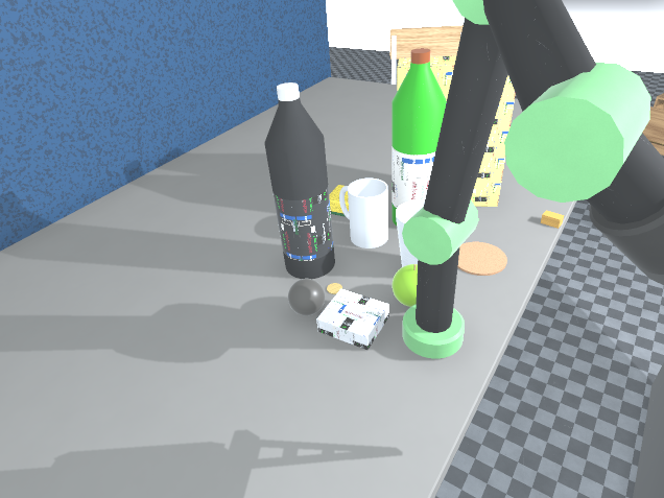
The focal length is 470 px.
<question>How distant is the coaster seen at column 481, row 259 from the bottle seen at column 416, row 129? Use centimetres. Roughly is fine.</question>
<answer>Approximately 24 centimeters.</answer>
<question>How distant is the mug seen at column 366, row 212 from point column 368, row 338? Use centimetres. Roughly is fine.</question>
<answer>Approximately 25 centimeters.</answer>
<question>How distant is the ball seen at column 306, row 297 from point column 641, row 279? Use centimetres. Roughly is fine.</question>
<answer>Approximately 199 centimeters.</answer>
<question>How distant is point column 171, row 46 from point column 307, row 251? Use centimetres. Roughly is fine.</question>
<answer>Approximately 71 centimeters.</answer>
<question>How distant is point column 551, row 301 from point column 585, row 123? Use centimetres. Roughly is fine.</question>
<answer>Approximately 197 centimeters.</answer>
